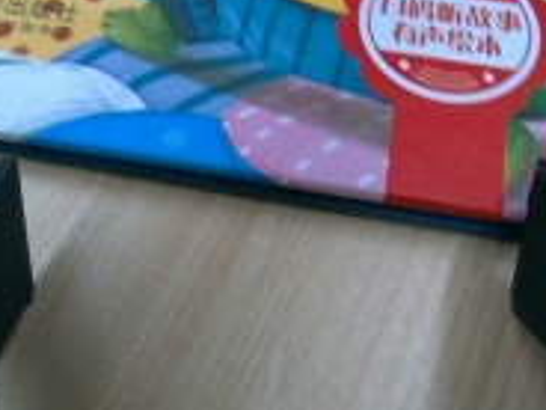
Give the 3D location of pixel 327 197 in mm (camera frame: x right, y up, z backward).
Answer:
(9, 1, -110)

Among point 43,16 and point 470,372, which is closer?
point 470,372

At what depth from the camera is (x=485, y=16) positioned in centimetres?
12.7

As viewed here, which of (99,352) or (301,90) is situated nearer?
(99,352)

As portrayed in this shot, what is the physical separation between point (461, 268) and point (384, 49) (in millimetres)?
43

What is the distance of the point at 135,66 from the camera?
11.7 cm

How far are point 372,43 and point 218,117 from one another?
33mm

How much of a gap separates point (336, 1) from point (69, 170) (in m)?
0.06

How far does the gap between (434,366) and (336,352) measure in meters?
0.01

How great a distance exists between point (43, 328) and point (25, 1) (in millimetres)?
64

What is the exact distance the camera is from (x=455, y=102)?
118 mm

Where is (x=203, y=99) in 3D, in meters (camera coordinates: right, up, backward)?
(-0.013, 0.019, -0.115)

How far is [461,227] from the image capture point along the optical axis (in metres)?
0.11

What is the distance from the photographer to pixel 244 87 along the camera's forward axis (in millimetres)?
116

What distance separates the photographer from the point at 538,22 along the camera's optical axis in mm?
127

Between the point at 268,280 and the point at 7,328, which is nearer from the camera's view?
the point at 7,328

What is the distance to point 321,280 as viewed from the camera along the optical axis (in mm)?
103

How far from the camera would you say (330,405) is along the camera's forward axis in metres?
0.09

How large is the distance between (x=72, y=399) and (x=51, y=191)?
0.115 feet

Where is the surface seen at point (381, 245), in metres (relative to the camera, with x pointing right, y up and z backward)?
(0.017, -0.007, -0.106)

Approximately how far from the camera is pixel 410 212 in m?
0.11
